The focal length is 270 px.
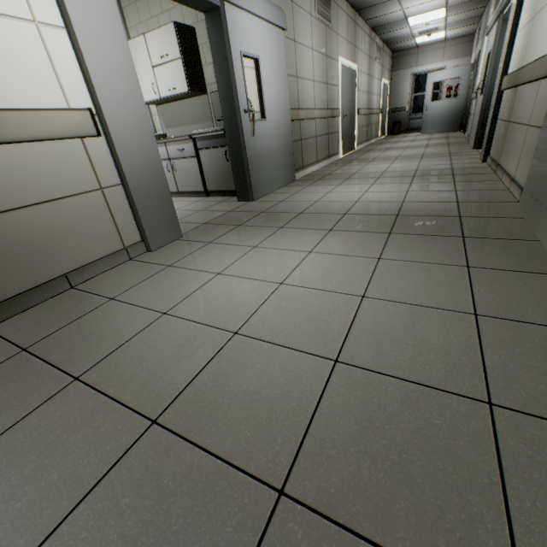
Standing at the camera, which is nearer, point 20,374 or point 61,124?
point 20,374

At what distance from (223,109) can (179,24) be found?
4.90 feet

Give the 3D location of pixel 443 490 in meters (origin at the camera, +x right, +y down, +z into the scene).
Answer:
(0.43, 0.55, 0.69)

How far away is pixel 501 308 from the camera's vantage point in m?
1.27

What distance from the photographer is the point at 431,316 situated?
1277 mm

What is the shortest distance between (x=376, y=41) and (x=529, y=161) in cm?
984

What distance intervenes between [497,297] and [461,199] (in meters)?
1.92

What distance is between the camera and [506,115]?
3578 millimetres

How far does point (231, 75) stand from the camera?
3.22m

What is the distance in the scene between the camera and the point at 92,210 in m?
2.10

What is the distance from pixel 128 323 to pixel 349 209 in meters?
2.39

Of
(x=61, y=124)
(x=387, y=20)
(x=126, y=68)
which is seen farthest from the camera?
(x=387, y=20)

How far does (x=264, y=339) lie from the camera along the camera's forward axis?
1272 mm

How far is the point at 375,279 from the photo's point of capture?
1625 mm

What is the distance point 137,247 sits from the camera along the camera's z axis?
2.45 meters

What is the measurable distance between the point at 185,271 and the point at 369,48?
10419 millimetres

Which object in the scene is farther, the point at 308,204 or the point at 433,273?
the point at 308,204

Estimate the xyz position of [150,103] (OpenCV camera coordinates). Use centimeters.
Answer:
(-207, -287, 462)

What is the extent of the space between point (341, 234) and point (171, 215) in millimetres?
1616

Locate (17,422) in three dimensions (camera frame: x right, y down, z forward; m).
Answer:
(-0.96, 0.56, 1.03)

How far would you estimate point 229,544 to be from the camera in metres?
0.65

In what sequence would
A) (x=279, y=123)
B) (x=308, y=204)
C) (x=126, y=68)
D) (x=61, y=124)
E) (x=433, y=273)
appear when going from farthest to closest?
(x=279, y=123)
(x=308, y=204)
(x=126, y=68)
(x=61, y=124)
(x=433, y=273)

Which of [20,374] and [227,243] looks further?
[227,243]
